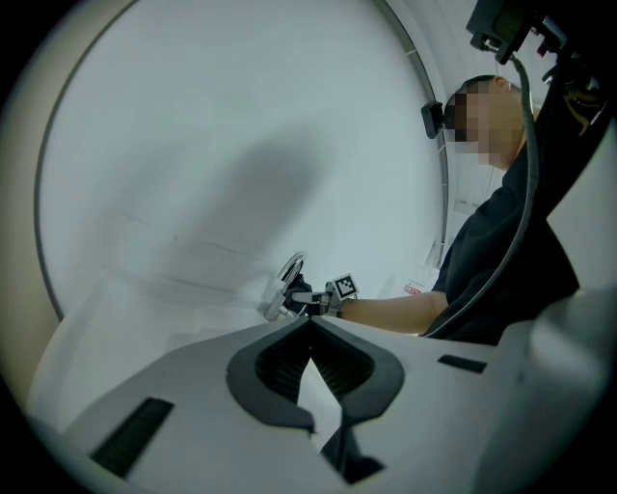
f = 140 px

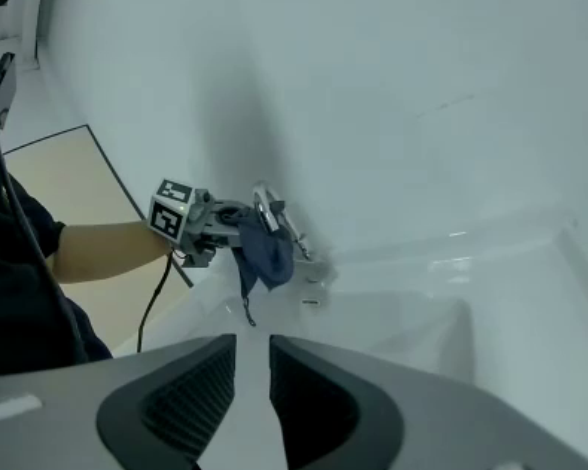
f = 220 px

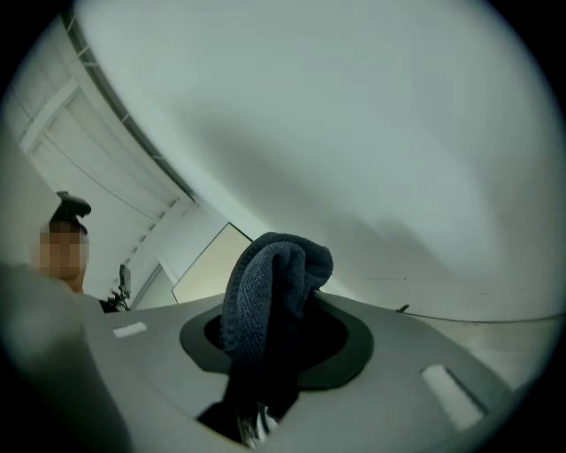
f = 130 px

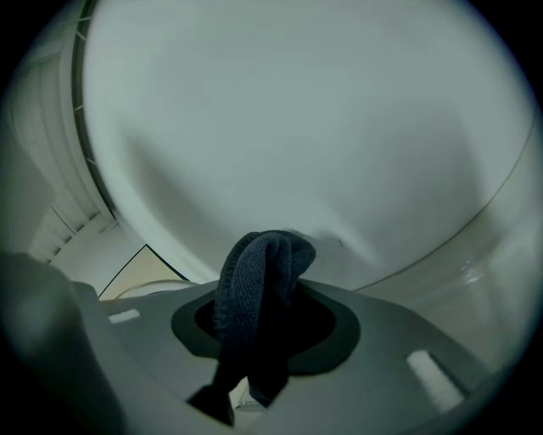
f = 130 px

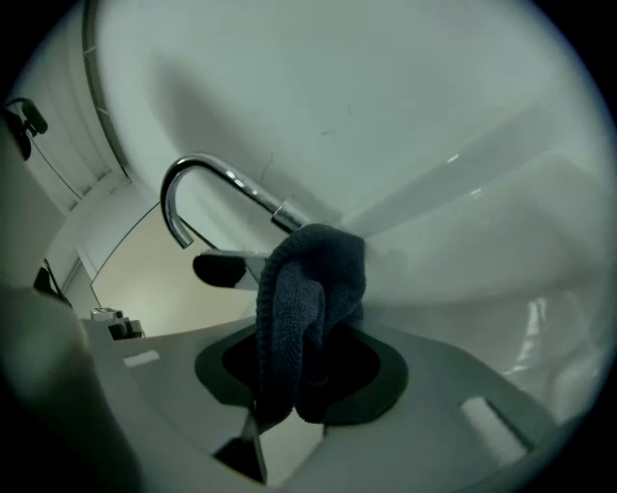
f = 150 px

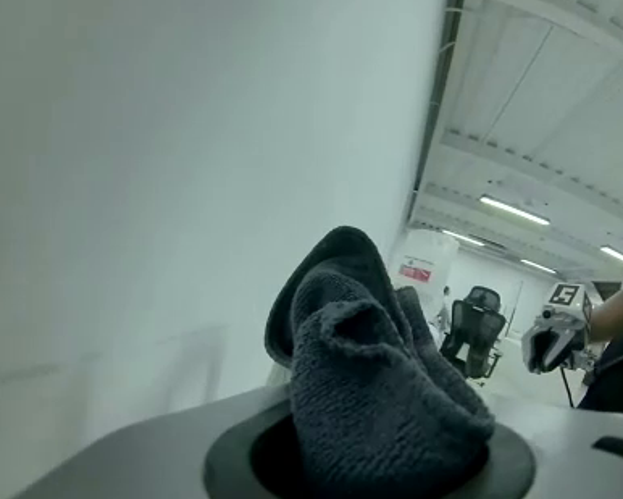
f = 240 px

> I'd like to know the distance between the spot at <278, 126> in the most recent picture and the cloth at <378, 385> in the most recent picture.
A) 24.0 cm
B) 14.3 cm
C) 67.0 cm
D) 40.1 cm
A
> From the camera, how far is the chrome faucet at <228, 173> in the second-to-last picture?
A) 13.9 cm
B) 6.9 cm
A
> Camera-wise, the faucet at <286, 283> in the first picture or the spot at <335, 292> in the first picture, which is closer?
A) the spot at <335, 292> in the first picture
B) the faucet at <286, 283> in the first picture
A
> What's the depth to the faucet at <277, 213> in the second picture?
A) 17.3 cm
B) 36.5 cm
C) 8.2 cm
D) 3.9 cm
B
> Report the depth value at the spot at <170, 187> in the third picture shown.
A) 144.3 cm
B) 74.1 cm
A
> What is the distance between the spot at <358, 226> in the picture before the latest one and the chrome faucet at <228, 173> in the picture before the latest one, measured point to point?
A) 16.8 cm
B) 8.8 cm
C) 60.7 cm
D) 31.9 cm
A
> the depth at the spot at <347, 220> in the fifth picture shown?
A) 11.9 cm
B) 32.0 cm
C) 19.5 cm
C
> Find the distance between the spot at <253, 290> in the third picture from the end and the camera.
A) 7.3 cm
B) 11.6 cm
A
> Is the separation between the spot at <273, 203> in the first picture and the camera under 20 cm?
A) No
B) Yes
A
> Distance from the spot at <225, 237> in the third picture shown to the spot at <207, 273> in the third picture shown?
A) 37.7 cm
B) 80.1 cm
A
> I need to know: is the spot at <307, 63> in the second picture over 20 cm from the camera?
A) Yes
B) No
A
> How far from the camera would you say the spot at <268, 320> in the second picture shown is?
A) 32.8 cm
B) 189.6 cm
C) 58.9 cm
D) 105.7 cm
C
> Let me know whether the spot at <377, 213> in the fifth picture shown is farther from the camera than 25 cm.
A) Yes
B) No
B
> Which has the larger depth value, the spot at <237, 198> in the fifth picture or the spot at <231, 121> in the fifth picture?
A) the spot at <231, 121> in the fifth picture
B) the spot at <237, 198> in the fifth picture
B
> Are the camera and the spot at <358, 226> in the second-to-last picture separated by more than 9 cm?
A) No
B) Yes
B
